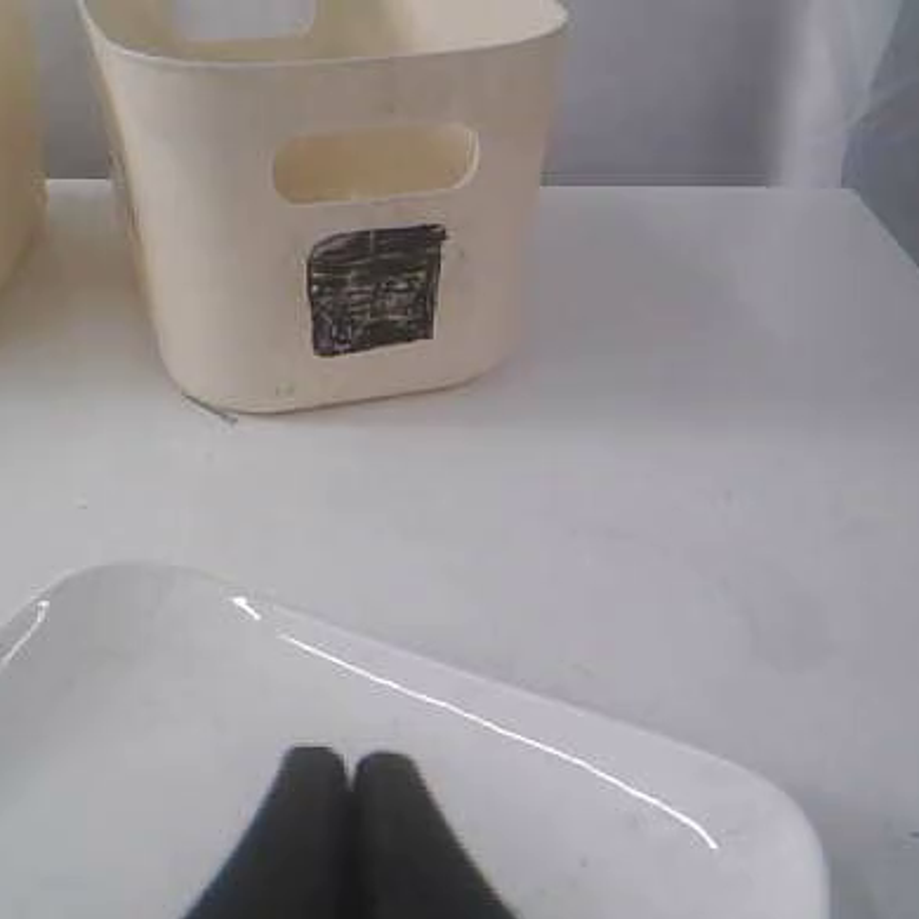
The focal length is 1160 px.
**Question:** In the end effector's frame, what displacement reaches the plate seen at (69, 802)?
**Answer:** Left by 3.2 inches, then down by 4.8 inches, then forward by 7.4 inches

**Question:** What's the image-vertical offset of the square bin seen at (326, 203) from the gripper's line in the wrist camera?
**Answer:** Up by 1.2 inches

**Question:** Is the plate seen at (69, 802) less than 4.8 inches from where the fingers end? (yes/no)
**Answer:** No

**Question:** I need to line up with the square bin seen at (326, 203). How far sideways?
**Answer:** Left by 0.2 inches

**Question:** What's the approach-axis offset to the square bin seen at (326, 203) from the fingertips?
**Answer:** 13.9 inches

